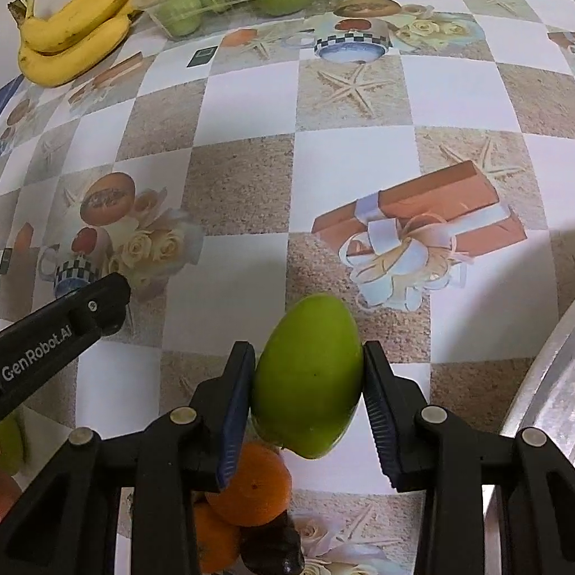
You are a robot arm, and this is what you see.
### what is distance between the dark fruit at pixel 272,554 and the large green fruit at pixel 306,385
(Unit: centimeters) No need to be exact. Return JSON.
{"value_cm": 9}

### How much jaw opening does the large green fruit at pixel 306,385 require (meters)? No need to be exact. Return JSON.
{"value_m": 0.03}

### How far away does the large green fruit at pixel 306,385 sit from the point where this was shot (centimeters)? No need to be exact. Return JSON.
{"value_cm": 10}

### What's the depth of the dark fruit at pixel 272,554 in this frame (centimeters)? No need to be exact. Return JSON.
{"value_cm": 11}

